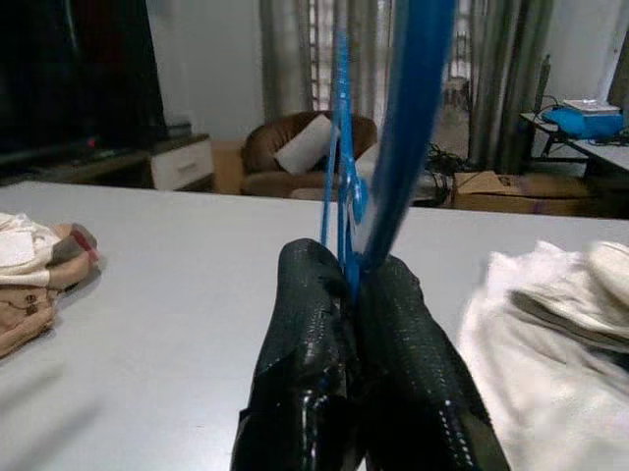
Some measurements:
How far back from the lens is pixel (284, 338)?
6.4 cm.
Work out how far pixel (563, 444) is from pixel (45, 450).
34.6 cm.
Pixel (45, 450): less than 20 cm from camera?
No.
